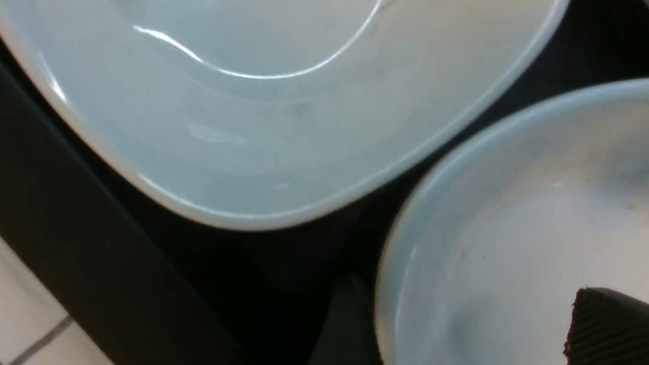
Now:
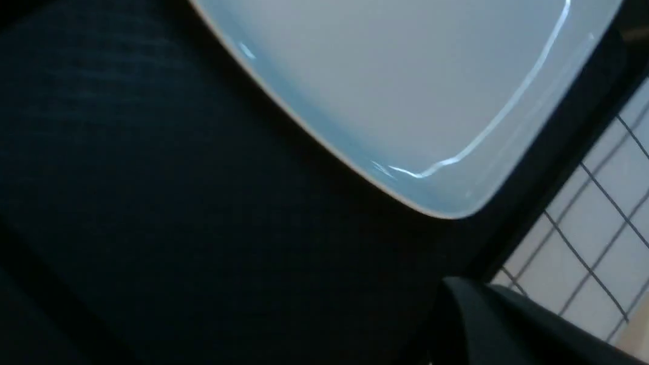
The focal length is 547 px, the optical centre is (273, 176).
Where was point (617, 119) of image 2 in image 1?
out of view
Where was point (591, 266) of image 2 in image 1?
out of view
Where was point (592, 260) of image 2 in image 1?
out of view
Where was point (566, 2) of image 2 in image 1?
out of view
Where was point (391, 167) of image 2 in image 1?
out of view
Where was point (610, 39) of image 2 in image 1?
out of view
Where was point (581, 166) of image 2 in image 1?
out of view
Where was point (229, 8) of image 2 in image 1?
out of view
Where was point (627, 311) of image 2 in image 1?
out of view
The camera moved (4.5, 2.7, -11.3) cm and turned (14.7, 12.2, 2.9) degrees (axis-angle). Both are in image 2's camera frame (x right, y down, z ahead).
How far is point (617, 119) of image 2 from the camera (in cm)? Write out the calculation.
Match in image 1: out of view, so can't triangulate
Depth by eye: about 36.5 cm
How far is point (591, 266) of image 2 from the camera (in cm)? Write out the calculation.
Match in image 1: out of view, so can't triangulate
Depth by eye: about 34.3 cm
